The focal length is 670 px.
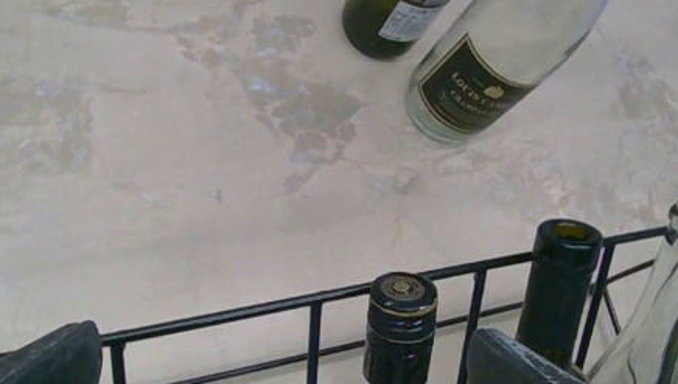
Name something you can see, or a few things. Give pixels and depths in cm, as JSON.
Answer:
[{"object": "wine rack", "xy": [238, 317], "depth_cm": 26.6}]

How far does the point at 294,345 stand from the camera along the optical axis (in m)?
0.486

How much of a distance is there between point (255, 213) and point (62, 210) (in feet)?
0.459

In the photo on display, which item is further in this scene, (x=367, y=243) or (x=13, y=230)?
(x=367, y=243)

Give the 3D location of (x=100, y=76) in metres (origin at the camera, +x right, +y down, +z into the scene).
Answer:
(-0.185, -0.088, 0.515)

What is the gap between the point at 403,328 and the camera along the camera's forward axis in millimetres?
274

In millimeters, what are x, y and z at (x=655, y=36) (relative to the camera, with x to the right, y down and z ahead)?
(358, -175, 779)

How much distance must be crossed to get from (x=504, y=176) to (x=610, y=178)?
0.125 metres

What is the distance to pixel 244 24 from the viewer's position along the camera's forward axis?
0.584 metres

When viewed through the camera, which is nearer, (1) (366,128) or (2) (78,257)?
(2) (78,257)

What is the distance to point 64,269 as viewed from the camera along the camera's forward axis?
0.449 metres

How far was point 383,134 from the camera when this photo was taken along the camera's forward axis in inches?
23.21

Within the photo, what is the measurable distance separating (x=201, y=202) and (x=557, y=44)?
285 millimetres

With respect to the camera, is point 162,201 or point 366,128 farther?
point 366,128

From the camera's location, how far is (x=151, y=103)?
52.2cm

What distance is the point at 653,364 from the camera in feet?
1.201

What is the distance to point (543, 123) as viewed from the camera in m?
0.663

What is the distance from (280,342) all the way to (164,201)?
0.135 meters
